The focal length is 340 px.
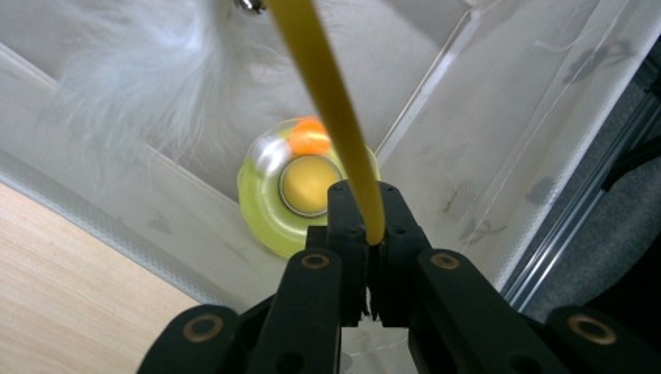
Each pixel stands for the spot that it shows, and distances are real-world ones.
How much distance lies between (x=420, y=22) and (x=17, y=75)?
0.326 metres

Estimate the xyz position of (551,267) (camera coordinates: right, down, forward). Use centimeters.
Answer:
(72.0, 26.3, 109.5)

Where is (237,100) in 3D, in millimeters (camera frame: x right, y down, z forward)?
(-77, -72, 281)

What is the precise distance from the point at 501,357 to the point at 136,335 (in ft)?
1.068

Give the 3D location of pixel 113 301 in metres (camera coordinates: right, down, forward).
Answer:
(-0.183, 0.097, 0.284)

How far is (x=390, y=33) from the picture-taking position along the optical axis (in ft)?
0.976

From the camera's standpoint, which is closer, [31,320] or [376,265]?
[376,265]

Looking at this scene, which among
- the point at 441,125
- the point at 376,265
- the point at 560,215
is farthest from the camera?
the point at 560,215

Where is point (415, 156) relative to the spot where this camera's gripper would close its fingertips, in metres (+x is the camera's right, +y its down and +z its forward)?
(0.054, -0.029, 0.136)

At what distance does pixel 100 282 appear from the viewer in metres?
0.282

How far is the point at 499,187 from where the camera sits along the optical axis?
0.474ft

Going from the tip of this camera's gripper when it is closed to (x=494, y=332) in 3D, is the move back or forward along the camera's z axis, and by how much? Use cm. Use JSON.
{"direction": "back", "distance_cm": 6.1}

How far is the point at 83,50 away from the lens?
0.860 feet

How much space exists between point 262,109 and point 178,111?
0.222ft

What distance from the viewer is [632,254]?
1.134 meters

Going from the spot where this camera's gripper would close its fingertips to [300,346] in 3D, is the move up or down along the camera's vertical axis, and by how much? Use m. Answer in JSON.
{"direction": "down", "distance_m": 0.018}

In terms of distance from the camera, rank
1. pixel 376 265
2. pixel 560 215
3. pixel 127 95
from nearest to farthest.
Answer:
pixel 376 265
pixel 127 95
pixel 560 215

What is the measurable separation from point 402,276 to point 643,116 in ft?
4.737

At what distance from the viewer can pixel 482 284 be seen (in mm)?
64

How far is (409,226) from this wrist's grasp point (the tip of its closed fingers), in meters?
0.030

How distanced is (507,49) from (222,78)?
8.31 inches

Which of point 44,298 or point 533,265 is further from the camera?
point 533,265

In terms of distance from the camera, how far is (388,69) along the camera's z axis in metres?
0.300

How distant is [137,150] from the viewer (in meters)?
0.270

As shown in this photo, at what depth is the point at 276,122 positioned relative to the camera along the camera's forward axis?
0.940 ft

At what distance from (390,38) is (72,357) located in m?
0.386

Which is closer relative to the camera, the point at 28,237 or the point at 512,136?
the point at 512,136
